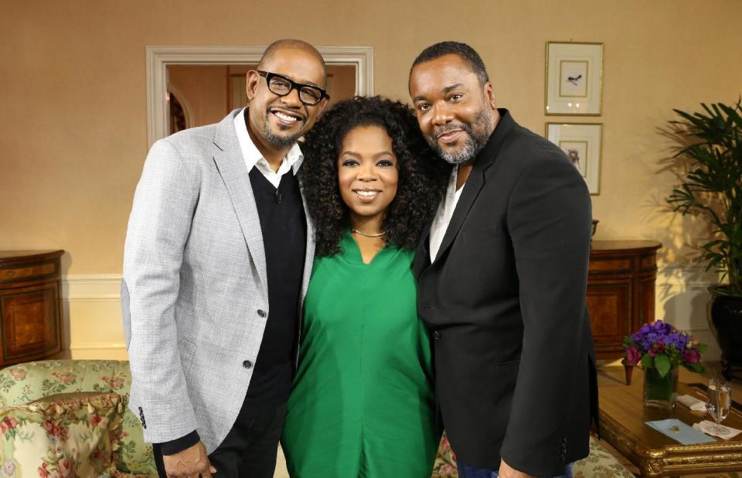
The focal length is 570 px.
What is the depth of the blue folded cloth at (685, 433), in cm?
254.9
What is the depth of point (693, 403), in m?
2.855
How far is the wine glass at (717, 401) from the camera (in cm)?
260.2
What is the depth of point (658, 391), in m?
2.812
